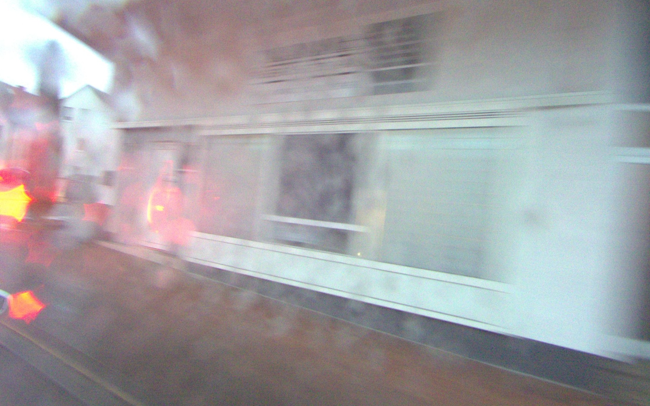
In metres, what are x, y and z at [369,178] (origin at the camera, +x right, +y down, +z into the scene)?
(0.56, -0.43, 4.39)

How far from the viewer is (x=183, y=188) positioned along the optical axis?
20.5 ft

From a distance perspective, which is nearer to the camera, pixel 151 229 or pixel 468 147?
pixel 468 147

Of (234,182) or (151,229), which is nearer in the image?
(234,182)

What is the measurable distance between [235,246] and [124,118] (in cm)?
444

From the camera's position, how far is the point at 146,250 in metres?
6.66

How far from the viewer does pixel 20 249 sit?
620 centimetres

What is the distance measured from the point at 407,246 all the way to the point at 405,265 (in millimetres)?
236

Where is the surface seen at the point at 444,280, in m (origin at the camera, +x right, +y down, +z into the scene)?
(1.35, 0.76, 3.83)

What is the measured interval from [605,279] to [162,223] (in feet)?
22.4

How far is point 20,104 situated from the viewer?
7943 mm

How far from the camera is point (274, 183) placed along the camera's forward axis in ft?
16.8

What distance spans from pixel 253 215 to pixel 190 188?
1.73 m

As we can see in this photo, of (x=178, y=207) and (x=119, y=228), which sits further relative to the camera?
(x=119, y=228)

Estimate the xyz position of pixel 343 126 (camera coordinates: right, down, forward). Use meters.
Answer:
(0.23, -1.14, 4.62)

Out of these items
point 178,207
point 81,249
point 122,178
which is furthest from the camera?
point 122,178

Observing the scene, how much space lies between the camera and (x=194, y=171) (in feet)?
19.6

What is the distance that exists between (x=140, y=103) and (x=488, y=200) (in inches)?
279

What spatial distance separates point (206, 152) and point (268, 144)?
1.36m

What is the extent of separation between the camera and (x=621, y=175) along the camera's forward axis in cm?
320

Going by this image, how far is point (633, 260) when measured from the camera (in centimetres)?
318

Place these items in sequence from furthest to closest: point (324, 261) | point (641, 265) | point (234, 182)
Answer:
point (234, 182)
point (324, 261)
point (641, 265)

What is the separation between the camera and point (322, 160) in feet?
15.6
